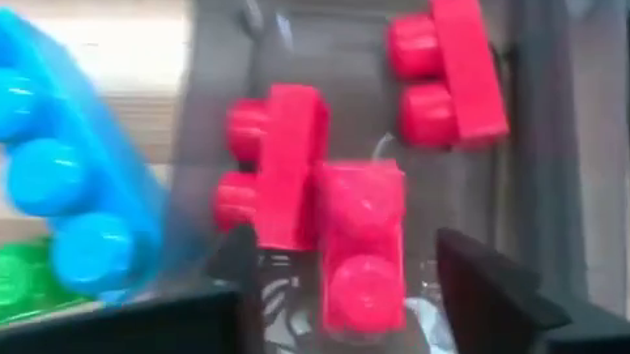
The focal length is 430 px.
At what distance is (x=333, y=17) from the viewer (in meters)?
0.204

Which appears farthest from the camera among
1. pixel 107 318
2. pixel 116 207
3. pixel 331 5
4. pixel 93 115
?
pixel 331 5

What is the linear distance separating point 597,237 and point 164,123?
20.0cm

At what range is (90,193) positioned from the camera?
0.152m

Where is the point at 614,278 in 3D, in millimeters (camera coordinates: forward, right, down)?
(162, 122, 42)

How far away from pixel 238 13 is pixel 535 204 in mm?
166

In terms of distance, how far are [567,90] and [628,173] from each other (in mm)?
44

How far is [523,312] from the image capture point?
0.208 ft

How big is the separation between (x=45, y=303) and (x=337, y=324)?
0.110 meters

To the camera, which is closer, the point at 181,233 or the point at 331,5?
the point at 181,233

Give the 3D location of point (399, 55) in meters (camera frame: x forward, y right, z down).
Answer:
(0.177, 0.036, -0.051)

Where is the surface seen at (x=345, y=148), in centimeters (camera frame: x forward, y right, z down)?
(19.4, 1.4, -1.3)

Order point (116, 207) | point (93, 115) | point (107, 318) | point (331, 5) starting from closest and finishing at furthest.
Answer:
point (107, 318) < point (116, 207) < point (93, 115) < point (331, 5)

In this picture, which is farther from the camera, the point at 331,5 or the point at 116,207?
the point at 331,5

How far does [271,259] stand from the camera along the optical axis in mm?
190

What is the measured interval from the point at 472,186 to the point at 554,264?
47 mm

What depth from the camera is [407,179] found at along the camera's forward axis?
190 millimetres

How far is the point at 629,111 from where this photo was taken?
0.572 ft

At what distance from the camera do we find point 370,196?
15.2cm

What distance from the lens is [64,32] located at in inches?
8.70

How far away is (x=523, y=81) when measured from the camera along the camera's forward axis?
18.0 centimetres

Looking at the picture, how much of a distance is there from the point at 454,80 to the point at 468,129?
2.1cm

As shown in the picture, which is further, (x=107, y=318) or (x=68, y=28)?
(x=68, y=28)
